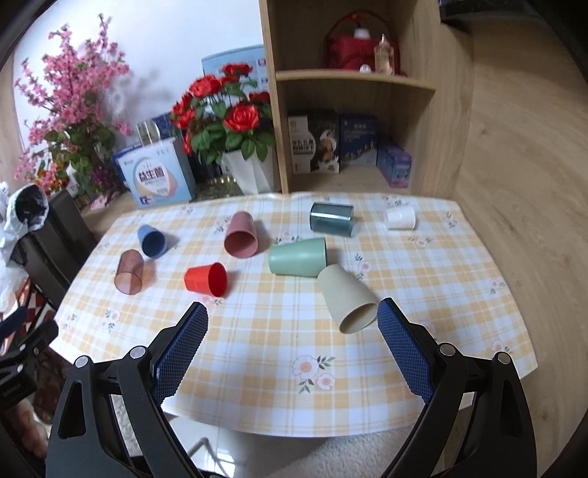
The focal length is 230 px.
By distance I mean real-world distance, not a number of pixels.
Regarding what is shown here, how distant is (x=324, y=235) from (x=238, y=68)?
48.1 cm

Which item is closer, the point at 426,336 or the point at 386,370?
the point at 426,336

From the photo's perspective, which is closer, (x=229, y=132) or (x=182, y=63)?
(x=229, y=132)

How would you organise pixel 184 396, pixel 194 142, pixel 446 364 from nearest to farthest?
pixel 446 364, pixel 184 396, pixel 194 142

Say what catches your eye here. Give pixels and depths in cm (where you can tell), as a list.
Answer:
- yellow checked table (279, 368): 31.0 cm
- red cup (206, 278): 37.8 cm
- dark teal cup (332, 219): 48.8 cm
- brown clear cup (129, 271)
- small white cup (401, 218): 48.5 cm
- green cup (298, 256): 40.4 cm

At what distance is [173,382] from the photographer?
0.227 ft

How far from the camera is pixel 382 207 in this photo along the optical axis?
0.591 meters

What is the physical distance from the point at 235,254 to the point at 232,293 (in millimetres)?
97

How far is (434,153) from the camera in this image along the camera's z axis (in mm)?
517

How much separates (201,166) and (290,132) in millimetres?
380

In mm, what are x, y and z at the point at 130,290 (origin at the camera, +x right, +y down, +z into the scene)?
(-365, 105, 420)

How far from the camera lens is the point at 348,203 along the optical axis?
613mm

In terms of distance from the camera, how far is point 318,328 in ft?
1.166

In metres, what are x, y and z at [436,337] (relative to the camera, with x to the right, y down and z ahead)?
(0.251, 0.160, 0.307)

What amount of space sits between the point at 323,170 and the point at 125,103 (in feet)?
3.370

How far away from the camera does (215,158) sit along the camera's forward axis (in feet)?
1.781

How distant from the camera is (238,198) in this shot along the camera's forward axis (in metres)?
0.674

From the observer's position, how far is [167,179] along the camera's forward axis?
2.357 feet
